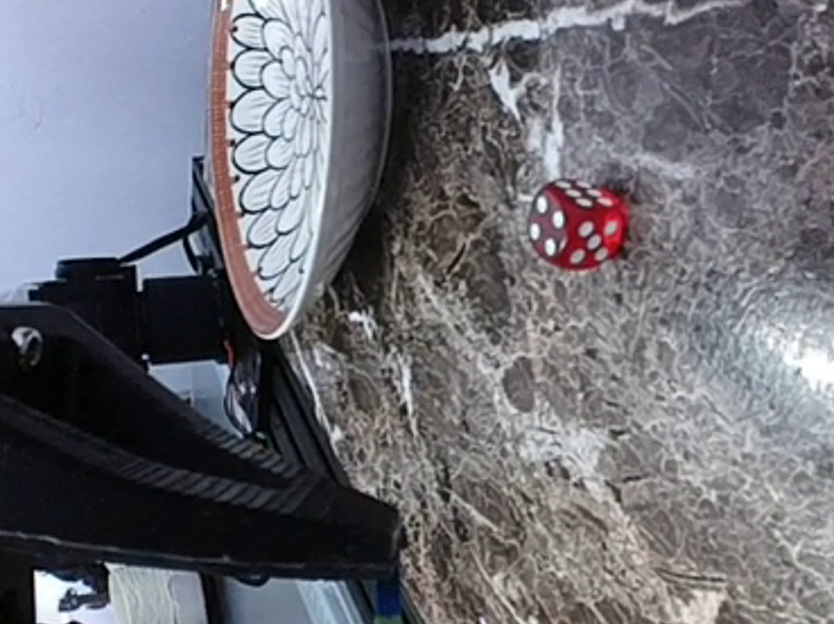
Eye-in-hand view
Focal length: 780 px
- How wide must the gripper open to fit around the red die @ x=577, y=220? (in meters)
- About 0.021 m.
